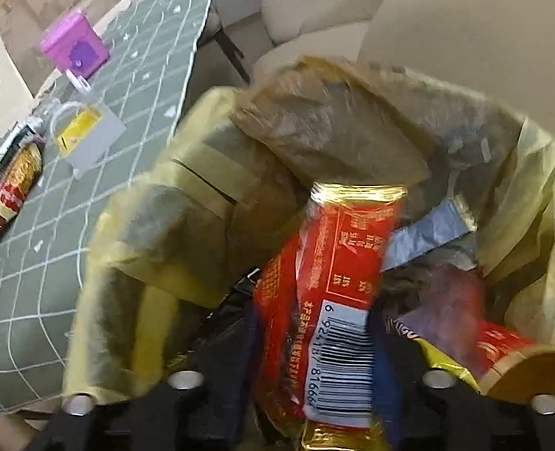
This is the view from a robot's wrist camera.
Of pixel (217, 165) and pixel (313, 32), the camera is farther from pixel (313, 32).
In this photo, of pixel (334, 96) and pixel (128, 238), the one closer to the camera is pixel (128, 238).
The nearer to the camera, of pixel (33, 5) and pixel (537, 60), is pixel (537, 60).
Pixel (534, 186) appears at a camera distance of 13 cm.
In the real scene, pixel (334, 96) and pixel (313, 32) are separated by 92 cm, point to point.
